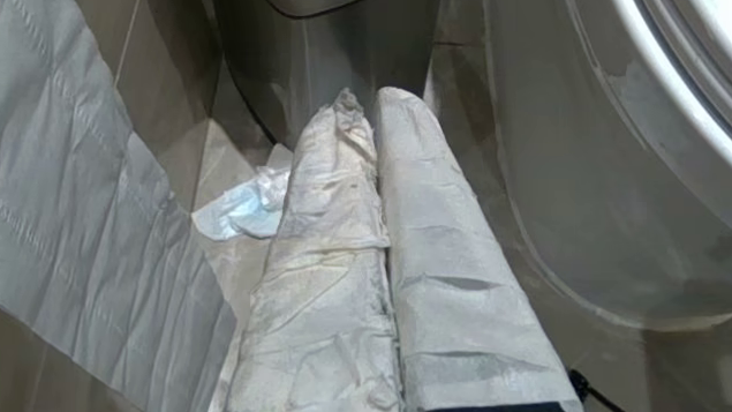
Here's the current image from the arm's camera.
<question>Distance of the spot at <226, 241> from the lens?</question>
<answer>It's 78.2 centimetres away.</answer>
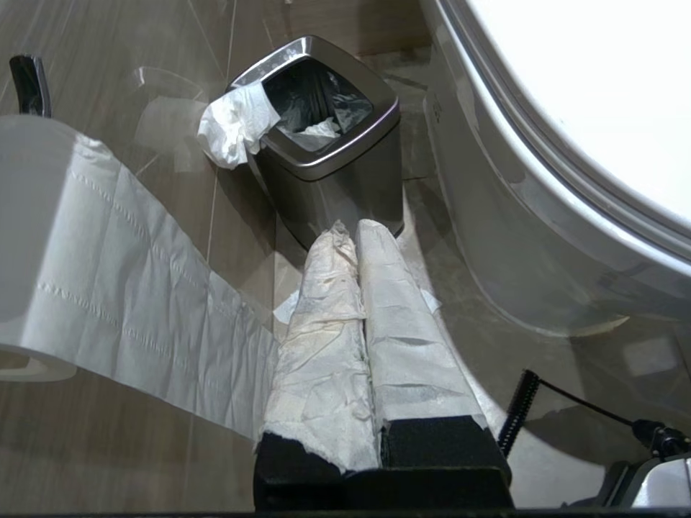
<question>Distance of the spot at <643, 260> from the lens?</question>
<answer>It's 34.5 centimetres away.</answer>
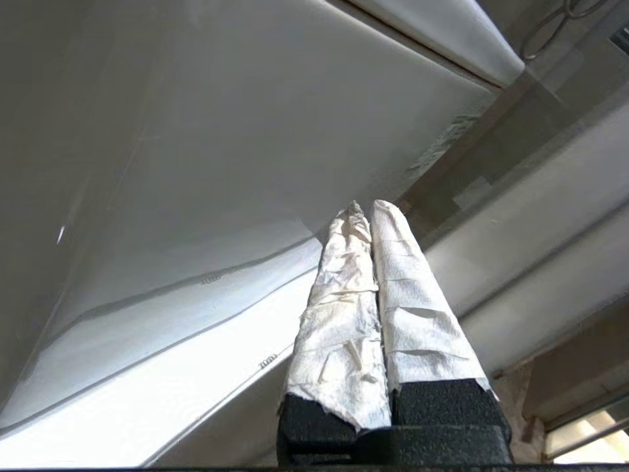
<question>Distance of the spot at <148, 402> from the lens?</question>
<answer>It's 29.7 centimetres away.</answer>
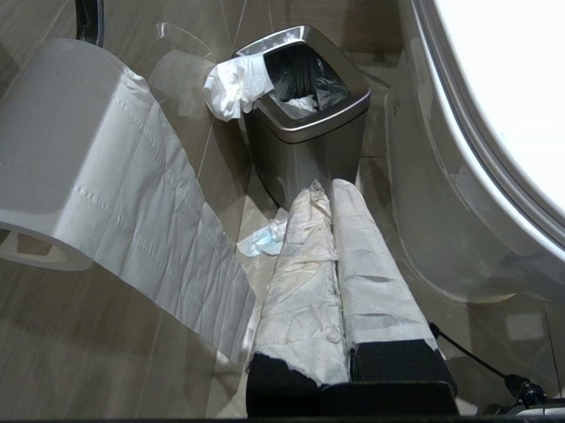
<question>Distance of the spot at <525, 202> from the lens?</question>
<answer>It's 32.9 centimetres away.</answer>
